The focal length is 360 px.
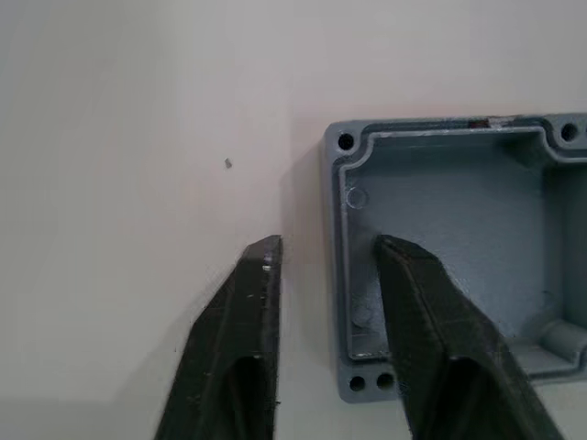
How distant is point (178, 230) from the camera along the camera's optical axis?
100 mm

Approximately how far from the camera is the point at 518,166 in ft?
0.333

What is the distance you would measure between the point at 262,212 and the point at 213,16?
5.5cm

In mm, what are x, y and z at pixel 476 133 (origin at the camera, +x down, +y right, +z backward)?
(-22, 46, -91)

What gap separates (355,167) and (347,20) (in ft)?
0.140

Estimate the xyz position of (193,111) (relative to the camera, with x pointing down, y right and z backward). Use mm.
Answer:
(-30, -27, -99)

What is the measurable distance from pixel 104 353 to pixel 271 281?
0.061 metres

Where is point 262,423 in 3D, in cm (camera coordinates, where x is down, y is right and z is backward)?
(3.5, -0.5, -6.1)

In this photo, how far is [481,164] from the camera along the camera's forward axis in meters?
0.101

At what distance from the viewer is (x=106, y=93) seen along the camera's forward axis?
0.097 metres

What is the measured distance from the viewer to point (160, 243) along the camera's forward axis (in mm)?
100

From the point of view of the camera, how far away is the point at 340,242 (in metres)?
0.092

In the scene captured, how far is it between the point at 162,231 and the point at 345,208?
0.165ft

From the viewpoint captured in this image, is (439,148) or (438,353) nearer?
(438,353)

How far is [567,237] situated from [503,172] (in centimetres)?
2.6

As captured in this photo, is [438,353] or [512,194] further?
[512,194]

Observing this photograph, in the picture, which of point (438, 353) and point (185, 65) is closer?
point (438, 353)

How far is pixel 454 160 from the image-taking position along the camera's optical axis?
10.0cm

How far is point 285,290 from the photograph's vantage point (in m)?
0.103

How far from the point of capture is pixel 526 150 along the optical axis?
97mm
